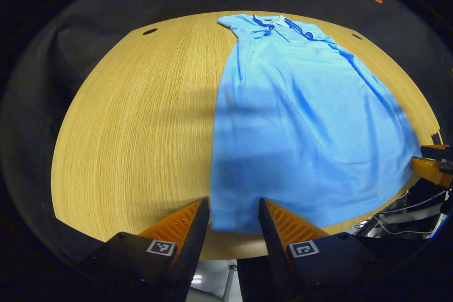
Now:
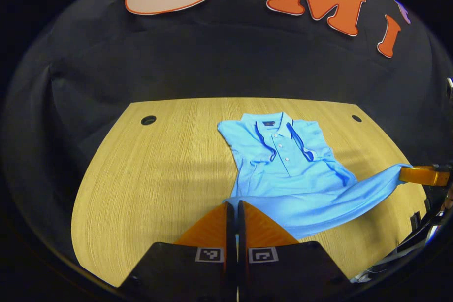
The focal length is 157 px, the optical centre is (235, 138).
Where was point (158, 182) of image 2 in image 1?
[160, 56]
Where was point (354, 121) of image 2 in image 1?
[354, 37]
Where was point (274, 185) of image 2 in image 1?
[276, 46]
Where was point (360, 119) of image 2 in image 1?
[360, 38]
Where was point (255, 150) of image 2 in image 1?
[253, 27]
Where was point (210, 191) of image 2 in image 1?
[212, 51]
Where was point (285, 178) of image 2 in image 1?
[286, 43]
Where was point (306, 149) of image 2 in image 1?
[305, 32]
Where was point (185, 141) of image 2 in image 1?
[187, 32]
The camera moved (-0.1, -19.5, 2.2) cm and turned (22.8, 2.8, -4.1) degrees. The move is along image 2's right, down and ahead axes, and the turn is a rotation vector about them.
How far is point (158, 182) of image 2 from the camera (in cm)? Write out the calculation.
Match in image 1: (160, 56)
Lens distortion: too large to triangulate
Depth: about 29.0 cm
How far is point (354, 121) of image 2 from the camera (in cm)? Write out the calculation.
Match in image 1: (354, 37)
Lens distortion: too large to triangulate
Depth: about 56.0 cm
